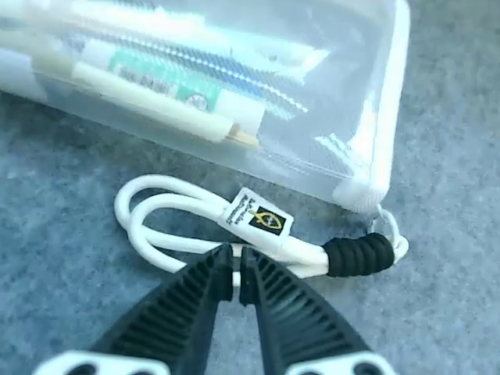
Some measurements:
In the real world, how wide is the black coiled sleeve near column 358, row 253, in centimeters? Just about 1.6 centimeters.
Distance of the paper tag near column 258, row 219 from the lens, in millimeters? Depth: 144 millimeters.
